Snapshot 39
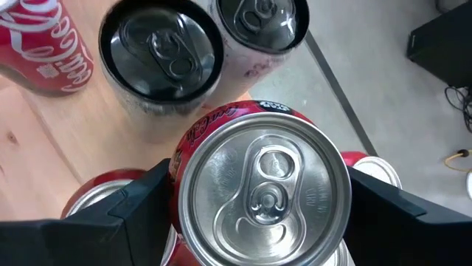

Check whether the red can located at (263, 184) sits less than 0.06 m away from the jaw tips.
Yes.

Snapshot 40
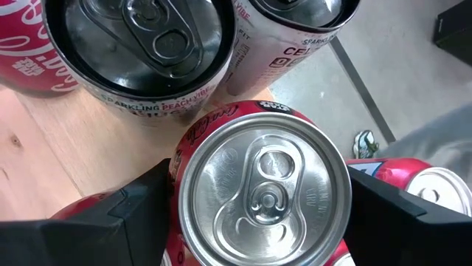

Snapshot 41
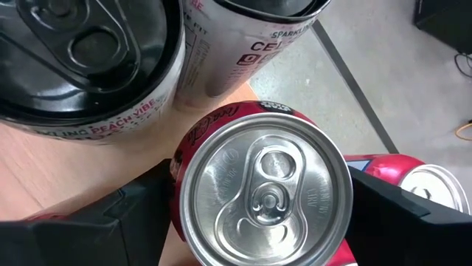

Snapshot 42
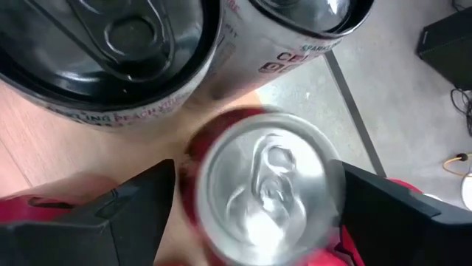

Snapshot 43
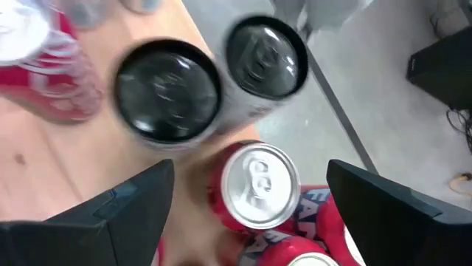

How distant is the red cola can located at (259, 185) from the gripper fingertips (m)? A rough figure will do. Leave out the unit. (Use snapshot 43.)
0.05

